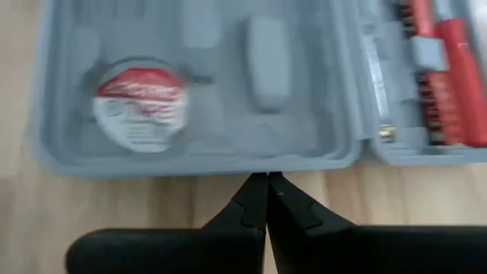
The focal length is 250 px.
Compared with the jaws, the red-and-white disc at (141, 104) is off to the left.
